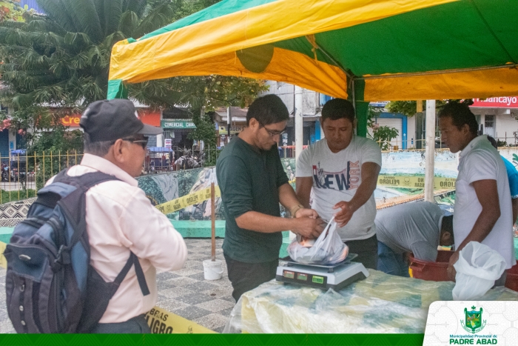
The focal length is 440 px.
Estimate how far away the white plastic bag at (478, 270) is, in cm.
185.3
